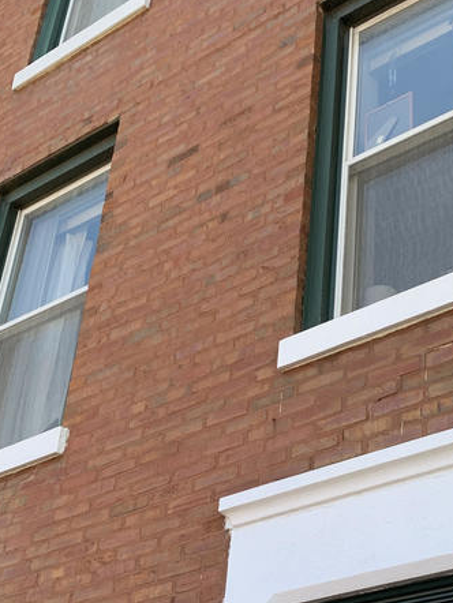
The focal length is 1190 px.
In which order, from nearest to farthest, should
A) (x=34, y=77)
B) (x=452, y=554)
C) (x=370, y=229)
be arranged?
(x=452, y=554) < (x=370, y=229) < (x=34, y=77)

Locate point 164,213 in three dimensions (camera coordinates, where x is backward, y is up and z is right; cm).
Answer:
(-613, 44, -31)

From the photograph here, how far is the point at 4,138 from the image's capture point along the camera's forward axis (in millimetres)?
7860

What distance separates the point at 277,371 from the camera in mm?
4915

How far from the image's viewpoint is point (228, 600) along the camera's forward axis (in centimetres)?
438

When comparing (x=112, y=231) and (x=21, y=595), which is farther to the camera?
(x=112, y=231)

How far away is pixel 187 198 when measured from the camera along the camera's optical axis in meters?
6.08

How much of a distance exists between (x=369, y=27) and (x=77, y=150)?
195 cm

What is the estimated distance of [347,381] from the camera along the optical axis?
15.2 feet

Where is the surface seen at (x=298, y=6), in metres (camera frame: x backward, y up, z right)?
(-6.40, 1.51, 0.37)

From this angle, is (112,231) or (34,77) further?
(34,77)

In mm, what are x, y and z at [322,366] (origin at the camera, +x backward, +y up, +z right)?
(-4773, -261, 385)

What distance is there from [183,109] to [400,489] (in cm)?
307

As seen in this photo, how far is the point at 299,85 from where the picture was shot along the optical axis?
5.99 meters

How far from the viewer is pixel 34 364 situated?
6560mm

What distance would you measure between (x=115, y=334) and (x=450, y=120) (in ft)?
6.10

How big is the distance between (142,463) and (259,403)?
2.09ft

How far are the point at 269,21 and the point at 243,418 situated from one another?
8.22 feet

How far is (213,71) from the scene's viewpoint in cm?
659

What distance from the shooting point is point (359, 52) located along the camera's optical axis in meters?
6.23

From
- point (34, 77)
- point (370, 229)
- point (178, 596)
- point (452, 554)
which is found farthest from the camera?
point (34, 77)

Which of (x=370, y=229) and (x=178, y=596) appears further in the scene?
(x=370, y=229)

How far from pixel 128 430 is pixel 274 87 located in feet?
6.31
